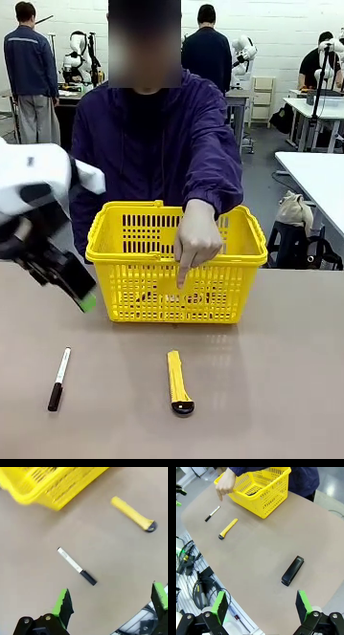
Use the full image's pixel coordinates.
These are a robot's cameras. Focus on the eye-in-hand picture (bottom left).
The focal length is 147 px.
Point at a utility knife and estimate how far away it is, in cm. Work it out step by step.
Position in the image: (133, 513)
Edge pixels: (111, 500), (155, 529)
Size in the image = √((155 − 111)² + (529 − 500)²) = 53 px
Actual size ≈ 14.8 cm
Distance from the camera = focal length × actual size / size in the image = 147 × 14.8 / 53 = 41.0 cm
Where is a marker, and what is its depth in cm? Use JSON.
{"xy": [76, 566], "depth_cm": 38.3}
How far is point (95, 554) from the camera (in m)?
0.391
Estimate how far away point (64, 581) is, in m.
0.388
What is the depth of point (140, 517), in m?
0.386
